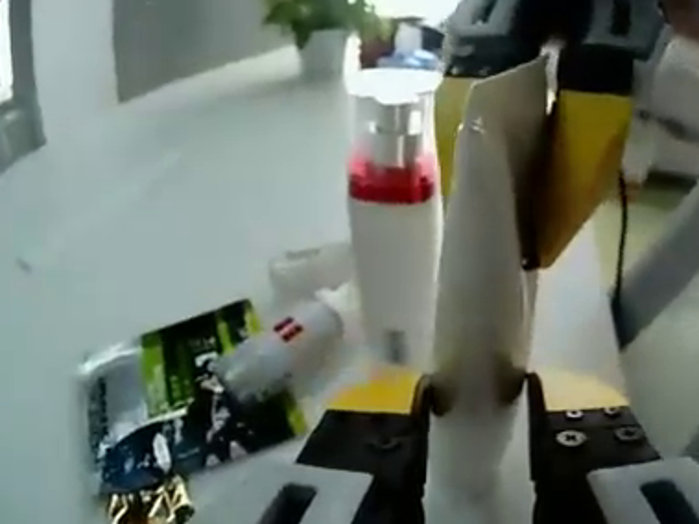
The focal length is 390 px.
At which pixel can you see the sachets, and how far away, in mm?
(177,408), 216 mm

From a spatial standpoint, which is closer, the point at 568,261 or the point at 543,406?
the point at 543,406

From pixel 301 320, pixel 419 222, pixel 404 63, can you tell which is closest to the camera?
pixel 419 222

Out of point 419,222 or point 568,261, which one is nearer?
point 419,222

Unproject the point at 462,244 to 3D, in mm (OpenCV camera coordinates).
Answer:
(25, -4, 86)

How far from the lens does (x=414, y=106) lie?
0.462 ft

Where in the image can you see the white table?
[58,270]

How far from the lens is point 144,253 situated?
0.355 m

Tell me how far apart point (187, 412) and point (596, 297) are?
296 millimetres

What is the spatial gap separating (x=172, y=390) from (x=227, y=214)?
0.214 metres

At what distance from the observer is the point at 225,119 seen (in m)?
0.687

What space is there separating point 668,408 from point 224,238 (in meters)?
0.378

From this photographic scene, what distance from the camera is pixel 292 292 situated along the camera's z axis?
0.290m

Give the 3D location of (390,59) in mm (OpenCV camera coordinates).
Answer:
(76, -474, 840)

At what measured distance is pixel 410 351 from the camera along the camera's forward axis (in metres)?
0.210

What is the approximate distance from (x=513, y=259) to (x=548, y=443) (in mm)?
45

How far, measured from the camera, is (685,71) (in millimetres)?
1350

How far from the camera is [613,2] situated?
0.285ft

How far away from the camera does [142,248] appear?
36.2 cm
